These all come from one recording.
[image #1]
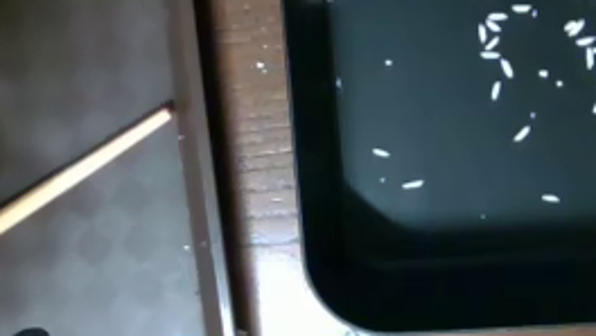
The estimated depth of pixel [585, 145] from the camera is 0.246 meters.
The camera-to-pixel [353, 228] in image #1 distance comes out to 0.263 meters.
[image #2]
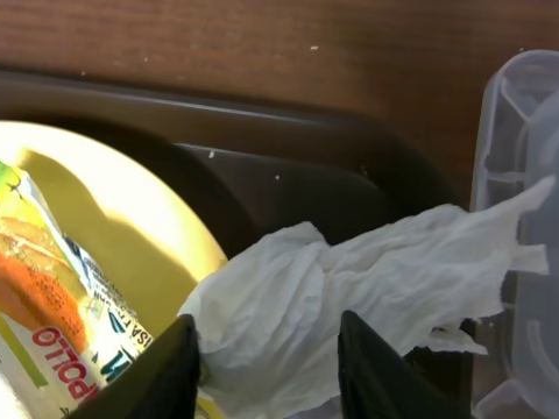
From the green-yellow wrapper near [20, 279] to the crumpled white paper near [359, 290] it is 0.109 meters.
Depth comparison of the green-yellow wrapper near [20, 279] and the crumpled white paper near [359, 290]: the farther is the green-yellow wrapper.
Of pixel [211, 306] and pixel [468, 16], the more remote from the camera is pixel [468, 16].
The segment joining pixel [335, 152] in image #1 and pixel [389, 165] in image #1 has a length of 0.020 meters.
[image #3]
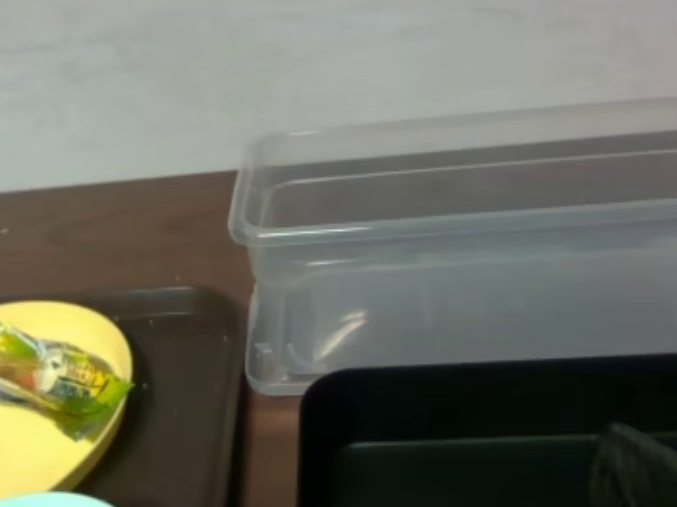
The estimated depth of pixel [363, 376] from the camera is 0.295 meters.
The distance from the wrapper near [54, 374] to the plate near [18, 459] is 0.052 meters.
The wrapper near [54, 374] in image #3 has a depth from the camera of 0.339 meters.
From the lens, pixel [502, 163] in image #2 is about 0.141 meters away.
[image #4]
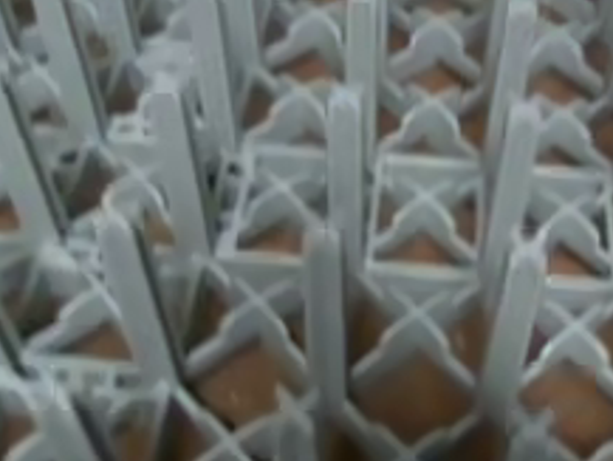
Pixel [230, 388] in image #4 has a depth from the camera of 0.314 meters.
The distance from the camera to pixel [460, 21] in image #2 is 0.155 meters.
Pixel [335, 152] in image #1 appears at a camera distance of 0.258 meters.
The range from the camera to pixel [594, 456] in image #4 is 0.269 meters.
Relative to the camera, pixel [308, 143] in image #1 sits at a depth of 0.250 meters.
